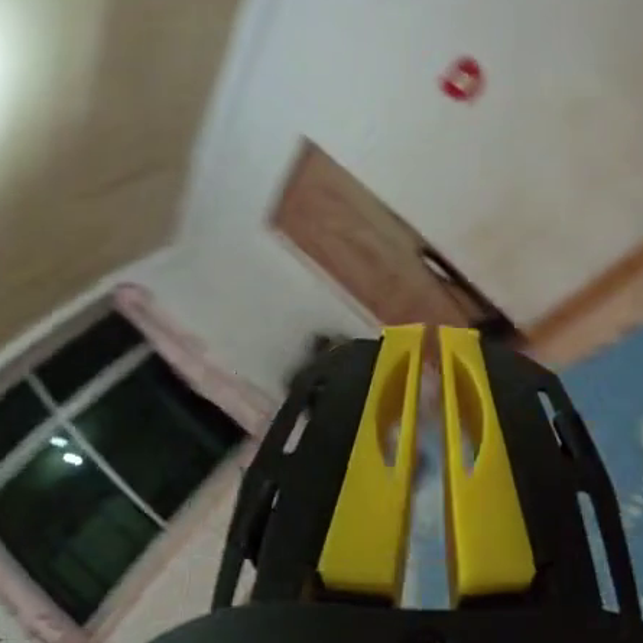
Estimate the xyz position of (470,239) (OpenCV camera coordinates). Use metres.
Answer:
(0.924, -0.534, 2.419)

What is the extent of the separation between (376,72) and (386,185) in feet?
2.359

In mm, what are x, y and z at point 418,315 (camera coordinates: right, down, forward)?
(739, -48, 3060)

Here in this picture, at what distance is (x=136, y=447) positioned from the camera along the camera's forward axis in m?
3.499

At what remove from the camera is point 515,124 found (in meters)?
1.851

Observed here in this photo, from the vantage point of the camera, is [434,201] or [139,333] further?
[139,333]

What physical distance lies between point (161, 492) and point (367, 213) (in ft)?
9.598

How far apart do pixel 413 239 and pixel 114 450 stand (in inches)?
123.02

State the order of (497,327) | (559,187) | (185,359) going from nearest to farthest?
1. (559,187)
2. (497,327)
3. (185,359)

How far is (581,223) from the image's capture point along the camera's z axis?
1.933m

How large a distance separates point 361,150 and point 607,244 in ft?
5.351

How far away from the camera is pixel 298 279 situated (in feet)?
11.676

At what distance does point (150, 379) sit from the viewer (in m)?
3.807

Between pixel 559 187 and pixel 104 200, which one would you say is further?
pixel 104 200

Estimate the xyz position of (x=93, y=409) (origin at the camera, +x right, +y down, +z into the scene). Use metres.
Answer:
(-2.158, 0.766, 3.513)

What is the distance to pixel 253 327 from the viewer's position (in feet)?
13.572

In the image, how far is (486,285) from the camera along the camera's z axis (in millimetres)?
2554

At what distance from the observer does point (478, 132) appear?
1994 mm

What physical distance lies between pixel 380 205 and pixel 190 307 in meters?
2.238

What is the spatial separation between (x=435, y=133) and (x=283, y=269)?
1839 millimetres

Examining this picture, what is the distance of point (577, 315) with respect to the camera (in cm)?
221.7

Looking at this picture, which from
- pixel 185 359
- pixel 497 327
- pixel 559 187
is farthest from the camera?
pixel 185 359

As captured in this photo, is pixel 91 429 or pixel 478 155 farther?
pixel 91 429
